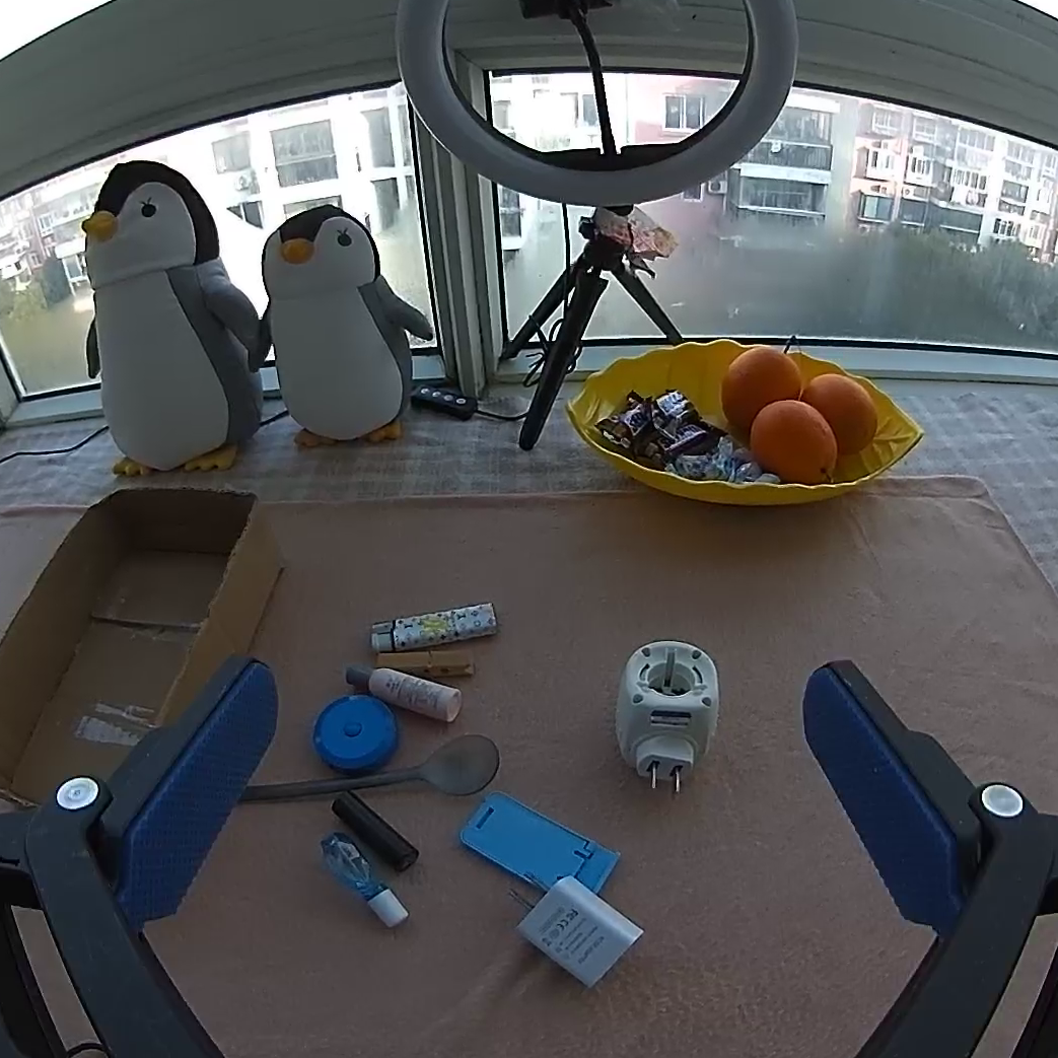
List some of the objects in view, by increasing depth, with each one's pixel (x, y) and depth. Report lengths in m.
- small white box: [571, 925]; 0.226 m
- black cylindrical tube: [370, 830]; 0.274 m
- blue plastic case: [530, 846]; 0.278 m
- white plug adapter: [666, 708]; 0.289 m
- gray spoon: [465, 765]; 0.310 m
- blue round lid: [353, 733]; 0.321 m
- white tube: [396, 688]; 0.340 m
- orange fruit: [792, 440]; 0.447 m
- orange fruit: [852, 416]; 0.470 m
- penguin plush toy: [171, 342]; 0.481 m
- penguin plush toy: [337, 330]; 0.493 m
- orange fruit: [760, 376]; 0.504 m
- yellow fruit bowl: [696, 369]; 0.565 m

